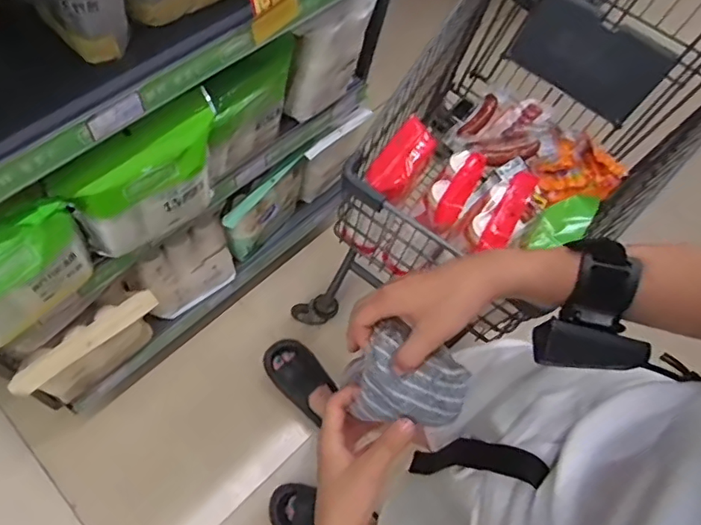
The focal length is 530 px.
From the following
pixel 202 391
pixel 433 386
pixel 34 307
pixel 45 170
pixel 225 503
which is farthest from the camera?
pixel 202 391

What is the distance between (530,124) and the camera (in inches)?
46.43

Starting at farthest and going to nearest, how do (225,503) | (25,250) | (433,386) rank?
(225,503) > (25,250) > (433,386)

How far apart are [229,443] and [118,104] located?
87.7 cm

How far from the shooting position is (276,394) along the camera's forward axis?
127.3cm

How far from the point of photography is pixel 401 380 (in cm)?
43.8

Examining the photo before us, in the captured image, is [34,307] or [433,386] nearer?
[433,386]

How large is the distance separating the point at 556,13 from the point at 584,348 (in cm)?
90.6

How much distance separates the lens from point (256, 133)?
0.96 m

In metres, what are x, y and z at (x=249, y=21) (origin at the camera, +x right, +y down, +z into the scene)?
(-0.138, -0.328, 0.714)

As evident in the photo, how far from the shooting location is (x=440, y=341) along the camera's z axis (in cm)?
40.4

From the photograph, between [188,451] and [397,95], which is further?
[188,451]

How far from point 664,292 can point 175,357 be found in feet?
3.86

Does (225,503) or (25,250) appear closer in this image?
(25,250)

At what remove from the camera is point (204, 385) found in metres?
1.29

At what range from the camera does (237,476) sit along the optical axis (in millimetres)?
1199

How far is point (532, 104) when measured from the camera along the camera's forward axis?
118.7 cm

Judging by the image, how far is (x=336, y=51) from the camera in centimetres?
94.7

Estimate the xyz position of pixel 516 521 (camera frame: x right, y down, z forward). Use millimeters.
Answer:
(119, 191, 411)

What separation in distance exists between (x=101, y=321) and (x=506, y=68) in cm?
97.5

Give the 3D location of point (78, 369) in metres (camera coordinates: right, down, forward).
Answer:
(-0.506, 0.200, 0.939)

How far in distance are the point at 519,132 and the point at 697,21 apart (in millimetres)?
325

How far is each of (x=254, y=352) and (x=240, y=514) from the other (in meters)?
0.37
